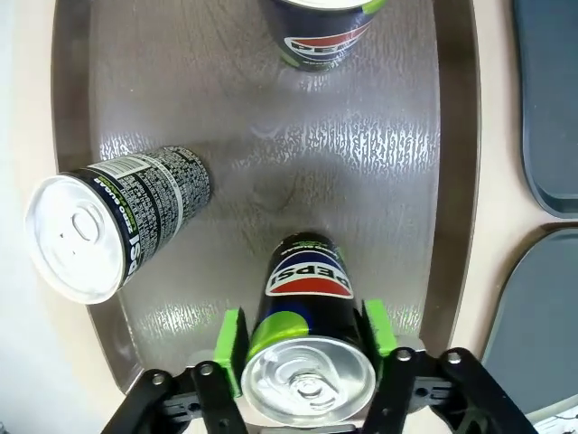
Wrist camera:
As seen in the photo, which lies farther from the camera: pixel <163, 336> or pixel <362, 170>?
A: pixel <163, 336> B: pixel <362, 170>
A
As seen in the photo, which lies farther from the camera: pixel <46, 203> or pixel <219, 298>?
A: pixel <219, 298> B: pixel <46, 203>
A
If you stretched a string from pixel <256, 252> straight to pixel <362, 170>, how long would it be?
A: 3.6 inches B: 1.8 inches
A
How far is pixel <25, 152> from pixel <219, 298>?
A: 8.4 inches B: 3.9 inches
A
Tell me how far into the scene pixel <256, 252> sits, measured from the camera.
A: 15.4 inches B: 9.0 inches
B
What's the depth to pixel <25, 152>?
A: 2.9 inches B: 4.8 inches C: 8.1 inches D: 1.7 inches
C
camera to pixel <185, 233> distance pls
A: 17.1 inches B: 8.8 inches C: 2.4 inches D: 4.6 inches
B
